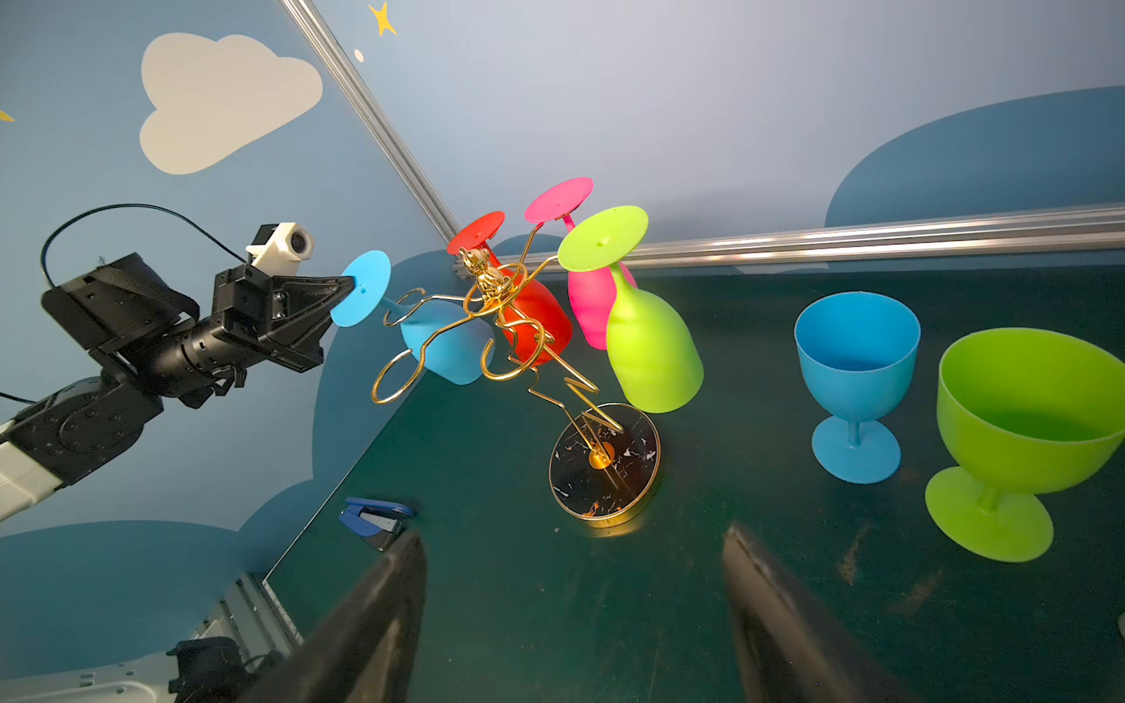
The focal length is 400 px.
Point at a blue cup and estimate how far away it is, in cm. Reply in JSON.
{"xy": [857, 333], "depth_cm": 35.5}
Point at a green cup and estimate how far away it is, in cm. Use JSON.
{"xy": [1029, 386], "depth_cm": 27.7}
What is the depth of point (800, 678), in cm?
6.7
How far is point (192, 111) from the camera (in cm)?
63.2
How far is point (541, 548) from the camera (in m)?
0.489
